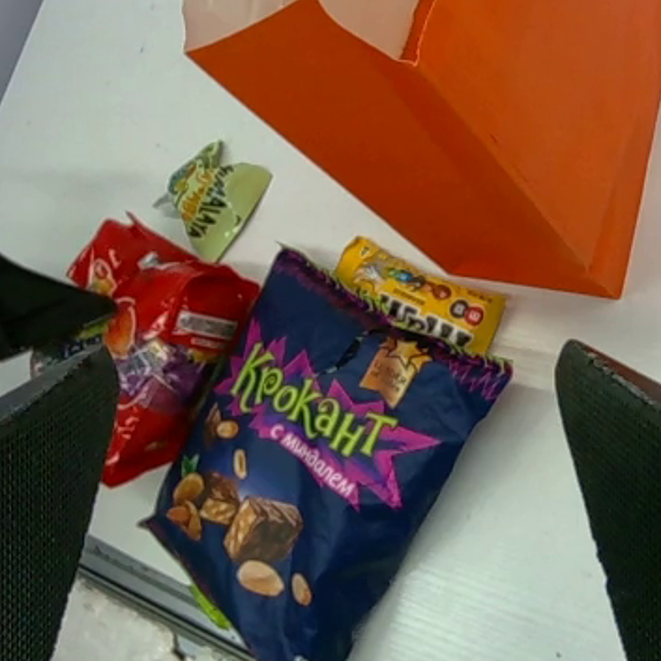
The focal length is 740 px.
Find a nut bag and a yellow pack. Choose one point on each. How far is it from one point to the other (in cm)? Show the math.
Nut bag: at (336, 418), depth: about 42.5 cm
Yellow pack: at (444, 309), depth: about 44.9 cm
Difference in the image plane: about 8.9 cm
Depth difference = 44.9 - 42.5 = 2.4 cm
Total distance = sqrt(difference in the image plane^2 + depth difference^2) = sqrt(8.9^2 + 2.4^2) = 9.2 cm
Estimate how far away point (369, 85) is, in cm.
25.4
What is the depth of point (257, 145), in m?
0.606
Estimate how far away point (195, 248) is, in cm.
59.3
